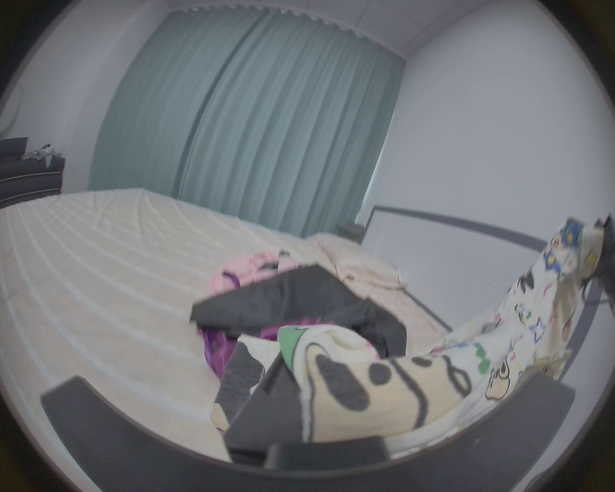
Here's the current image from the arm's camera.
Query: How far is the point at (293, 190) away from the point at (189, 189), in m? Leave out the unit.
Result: 0.99
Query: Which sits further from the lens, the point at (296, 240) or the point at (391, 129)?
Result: point at (391, 129)
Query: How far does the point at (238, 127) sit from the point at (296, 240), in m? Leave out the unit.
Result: 1.15
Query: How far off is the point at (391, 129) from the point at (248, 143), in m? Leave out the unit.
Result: 1.41
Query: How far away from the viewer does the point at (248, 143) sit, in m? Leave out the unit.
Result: 1.28
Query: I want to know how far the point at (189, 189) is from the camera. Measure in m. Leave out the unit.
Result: 1.30
